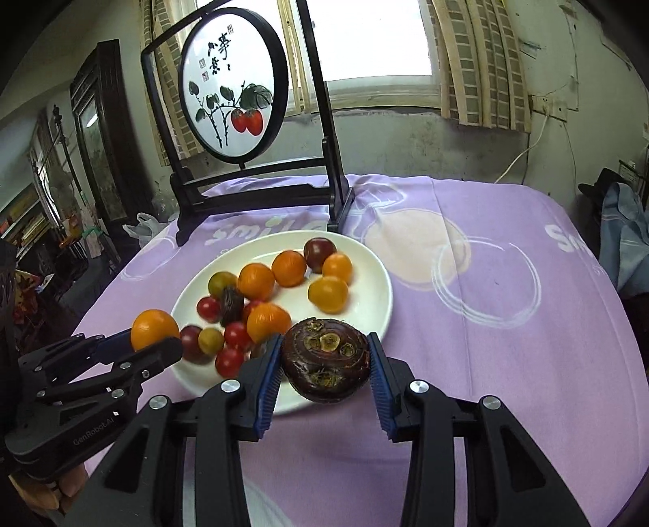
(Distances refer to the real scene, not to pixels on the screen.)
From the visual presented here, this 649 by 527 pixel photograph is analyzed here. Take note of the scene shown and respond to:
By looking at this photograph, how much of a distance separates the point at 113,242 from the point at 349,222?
6.417 feet

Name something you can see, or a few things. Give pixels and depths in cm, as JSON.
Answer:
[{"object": "dark fruit", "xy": [327, 361], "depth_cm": 10.1}, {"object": "purple cloth", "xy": [507, 251], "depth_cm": 27.3}]

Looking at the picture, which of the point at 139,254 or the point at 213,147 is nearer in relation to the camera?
the point at 213,147

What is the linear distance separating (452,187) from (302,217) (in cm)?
29.2

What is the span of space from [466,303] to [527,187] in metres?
0.388

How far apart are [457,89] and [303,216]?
2.019 ft

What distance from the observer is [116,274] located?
4.771 ft

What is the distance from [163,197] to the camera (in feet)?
4.152

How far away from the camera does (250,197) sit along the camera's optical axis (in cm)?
45.2

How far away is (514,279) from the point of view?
239 mm

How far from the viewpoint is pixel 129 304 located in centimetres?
34.1

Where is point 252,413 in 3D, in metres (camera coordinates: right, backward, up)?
(-0.023, -0.068, -0.043)

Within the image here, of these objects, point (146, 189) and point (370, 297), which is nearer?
point (370, 297)

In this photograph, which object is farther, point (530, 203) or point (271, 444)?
point (530, 203)

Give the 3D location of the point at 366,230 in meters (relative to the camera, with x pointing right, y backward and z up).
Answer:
(0.063, -0.375, 0.070)

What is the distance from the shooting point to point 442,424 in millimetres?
57

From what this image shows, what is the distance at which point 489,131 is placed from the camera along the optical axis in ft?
2.258

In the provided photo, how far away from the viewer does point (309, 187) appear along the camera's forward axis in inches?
16.17
